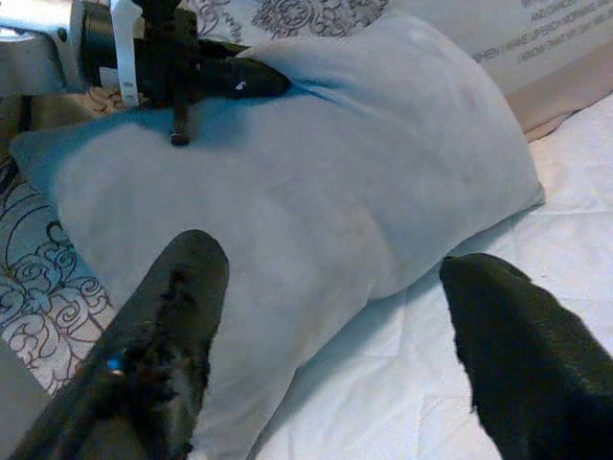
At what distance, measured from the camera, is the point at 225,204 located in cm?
24.8

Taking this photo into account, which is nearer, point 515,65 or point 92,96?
point 92,96

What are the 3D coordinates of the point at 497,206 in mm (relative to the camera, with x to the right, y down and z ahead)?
(164, -19, 338)

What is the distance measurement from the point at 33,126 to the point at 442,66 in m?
0.332

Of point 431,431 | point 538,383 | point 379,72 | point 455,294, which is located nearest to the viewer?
point 538,383

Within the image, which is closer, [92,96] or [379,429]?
[379,429]

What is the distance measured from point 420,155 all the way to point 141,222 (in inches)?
7.85

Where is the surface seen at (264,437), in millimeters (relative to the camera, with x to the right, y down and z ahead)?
(-29, 138, 257)

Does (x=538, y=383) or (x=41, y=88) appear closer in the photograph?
(x=538, y=383)

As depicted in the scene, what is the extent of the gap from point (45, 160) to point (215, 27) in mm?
186

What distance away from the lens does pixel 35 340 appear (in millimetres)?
249

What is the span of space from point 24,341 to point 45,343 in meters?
0.014

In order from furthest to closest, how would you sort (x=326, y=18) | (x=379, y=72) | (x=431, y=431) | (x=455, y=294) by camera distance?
(x=326, y=18) > (x=379, y=72) > (x=431, y=431) > (x=455, y=294)

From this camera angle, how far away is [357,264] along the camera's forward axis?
26.9cm

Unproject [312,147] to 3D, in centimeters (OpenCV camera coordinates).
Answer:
(0.3, -5.6, 27.1)

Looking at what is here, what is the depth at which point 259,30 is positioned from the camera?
36.7 centimetres

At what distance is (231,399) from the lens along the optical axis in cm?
23.8

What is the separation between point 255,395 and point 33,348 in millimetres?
145

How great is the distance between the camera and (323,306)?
261 mm

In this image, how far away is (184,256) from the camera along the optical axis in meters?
0.084

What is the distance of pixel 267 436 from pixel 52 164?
237 millimetres

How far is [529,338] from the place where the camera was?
67 mm

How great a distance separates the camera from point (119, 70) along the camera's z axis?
0.255m
